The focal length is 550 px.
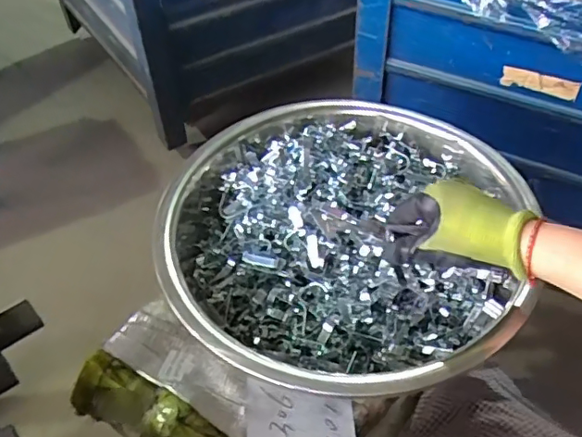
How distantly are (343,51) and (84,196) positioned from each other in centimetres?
88.7

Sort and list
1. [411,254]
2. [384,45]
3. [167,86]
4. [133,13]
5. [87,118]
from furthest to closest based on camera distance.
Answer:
[87,118] > [167,86] > [133,13] > [384,45] > [411,254]

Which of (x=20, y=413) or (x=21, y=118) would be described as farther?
(x=21, y=118)

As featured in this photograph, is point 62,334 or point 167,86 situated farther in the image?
point 167,86

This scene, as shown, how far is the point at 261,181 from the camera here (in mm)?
618

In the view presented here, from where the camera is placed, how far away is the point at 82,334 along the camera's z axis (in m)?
1.24

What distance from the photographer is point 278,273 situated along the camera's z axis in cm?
56.6

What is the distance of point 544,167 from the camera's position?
1.01m

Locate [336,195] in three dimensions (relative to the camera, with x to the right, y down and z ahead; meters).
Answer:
(0.050, -0.025, 0.602)

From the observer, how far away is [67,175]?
171.2 cm

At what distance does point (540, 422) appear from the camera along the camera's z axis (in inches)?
23.85

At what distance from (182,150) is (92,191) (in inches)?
11.20

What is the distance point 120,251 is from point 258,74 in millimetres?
668

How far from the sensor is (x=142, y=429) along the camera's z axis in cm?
54.3

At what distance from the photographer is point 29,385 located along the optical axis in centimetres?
118.4

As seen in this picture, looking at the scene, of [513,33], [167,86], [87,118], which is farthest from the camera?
[87,118]

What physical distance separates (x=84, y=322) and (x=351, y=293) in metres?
0.87

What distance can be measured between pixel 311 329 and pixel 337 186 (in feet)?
0.53

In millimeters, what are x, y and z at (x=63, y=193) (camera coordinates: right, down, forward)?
(-655, -74, 1670)

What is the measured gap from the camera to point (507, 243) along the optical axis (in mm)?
421

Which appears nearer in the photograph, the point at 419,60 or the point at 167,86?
the point at 419,60

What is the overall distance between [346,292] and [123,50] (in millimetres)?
1281

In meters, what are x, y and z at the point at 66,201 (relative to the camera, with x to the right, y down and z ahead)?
(-0.640, -0.049, 1.651)
